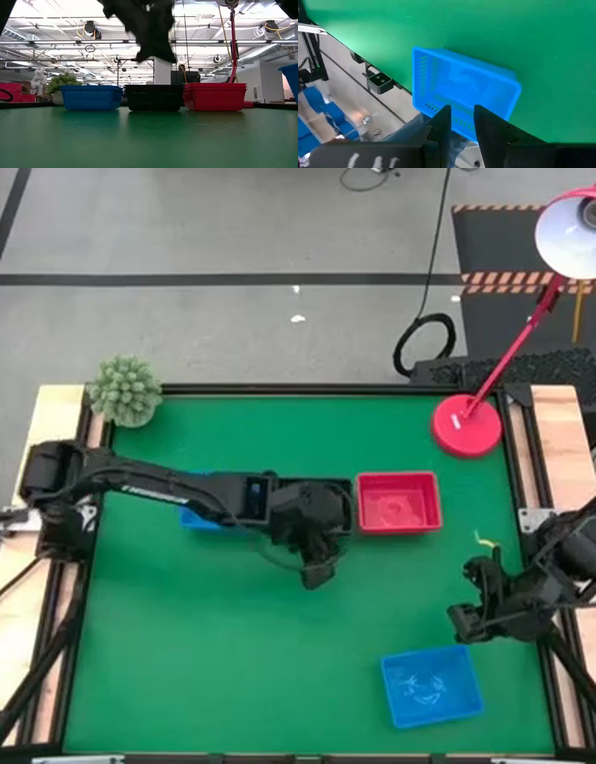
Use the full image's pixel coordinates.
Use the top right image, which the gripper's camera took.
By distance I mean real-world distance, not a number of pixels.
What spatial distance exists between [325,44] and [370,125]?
1728 millimetres

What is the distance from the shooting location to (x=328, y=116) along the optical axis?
2.977 metres

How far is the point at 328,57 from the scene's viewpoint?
299.5cm

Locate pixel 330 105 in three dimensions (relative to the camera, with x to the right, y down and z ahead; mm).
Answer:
(-2380, 415, 3047)

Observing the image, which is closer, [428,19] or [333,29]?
[428,19]

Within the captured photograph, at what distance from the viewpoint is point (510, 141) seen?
5.8 centimetres

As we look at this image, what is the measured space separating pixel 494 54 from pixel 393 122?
2.569 m

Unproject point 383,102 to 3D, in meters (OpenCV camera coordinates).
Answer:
(-1.030, 0.282, 2.417)

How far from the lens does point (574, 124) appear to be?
0.196 metres

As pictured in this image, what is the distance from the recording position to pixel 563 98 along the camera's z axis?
190 millimetres

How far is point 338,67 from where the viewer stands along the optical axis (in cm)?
285.6

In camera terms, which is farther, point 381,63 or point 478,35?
point 381,63

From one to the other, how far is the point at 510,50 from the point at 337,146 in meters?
0.209

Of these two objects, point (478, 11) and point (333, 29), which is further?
point (333, 29)

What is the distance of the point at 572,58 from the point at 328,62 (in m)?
3.849

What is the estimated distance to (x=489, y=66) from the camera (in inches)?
8.05

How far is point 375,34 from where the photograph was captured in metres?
0.353
